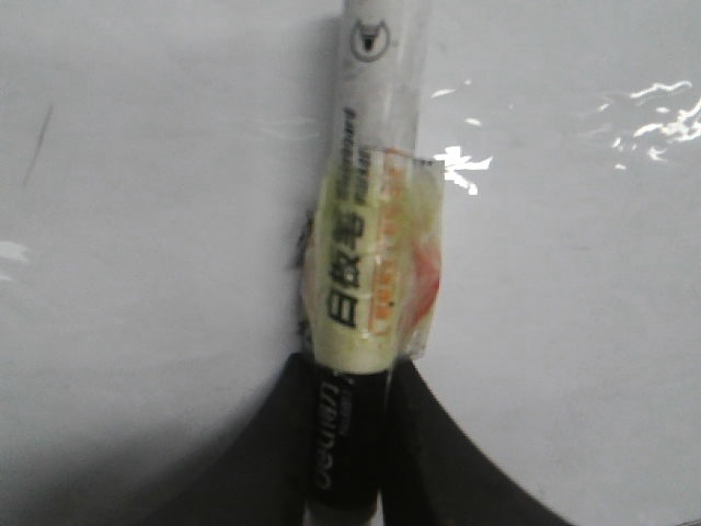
In this image, the depth of the surface at (29, 279) is roughly 11.3 centimetres.
From the viewpoint of this photo, the surface at (39, 446) is 11.9 centimetres away.
The range from the camera to the surface at (605, 368) is 13.7 centimetres.
When the surface at (610, 441) and the surface at (268, 231) are compared by distance to the camera, the closer is the surface at (268, 231).
From the look of it, the surface at (566, 293) is 13.1 centimetres from the camera.
The image puts the surface at (623, 372) at a depth of 13.8 centimetres.
